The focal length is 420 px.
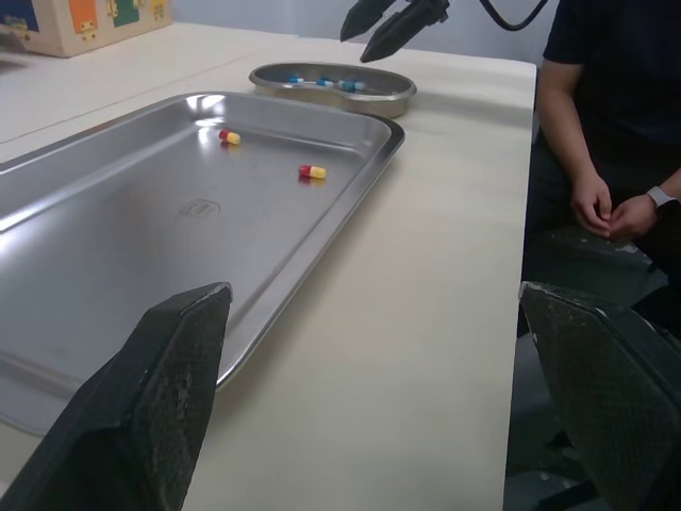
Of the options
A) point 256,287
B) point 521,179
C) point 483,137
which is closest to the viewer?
point 256,287

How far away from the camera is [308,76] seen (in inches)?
18.90

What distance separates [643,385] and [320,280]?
15.5 centimetres

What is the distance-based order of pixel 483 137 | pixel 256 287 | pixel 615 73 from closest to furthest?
pixel 256 287, pixel 483 137, pixel 615 73

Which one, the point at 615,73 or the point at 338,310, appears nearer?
the point at 338,310

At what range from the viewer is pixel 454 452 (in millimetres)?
139

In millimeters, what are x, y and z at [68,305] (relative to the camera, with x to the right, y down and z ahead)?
(-123, 22, 186)

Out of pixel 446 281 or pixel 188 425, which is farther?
pixel 446 281

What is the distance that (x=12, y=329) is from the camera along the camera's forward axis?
0.172 m

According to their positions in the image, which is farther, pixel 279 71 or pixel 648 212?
pixel 648 212

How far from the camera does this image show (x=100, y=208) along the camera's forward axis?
255mm

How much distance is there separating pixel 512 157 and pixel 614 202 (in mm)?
735

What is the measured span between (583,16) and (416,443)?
0.969 m

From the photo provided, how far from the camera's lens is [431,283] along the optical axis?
8.29 inches

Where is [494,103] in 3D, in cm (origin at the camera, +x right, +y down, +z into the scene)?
(16.7, -16.8, 46.3)

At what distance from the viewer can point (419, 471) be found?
13.4cm

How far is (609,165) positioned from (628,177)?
0.147 feet

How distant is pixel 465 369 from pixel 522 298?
0.070m

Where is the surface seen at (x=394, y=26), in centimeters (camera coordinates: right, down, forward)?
(5.0, -22.3, 40.6)

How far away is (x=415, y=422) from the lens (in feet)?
0.485

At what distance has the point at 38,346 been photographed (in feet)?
0.544

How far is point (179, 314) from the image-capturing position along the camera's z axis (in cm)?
7.6

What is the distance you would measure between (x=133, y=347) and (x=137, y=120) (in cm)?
31.3
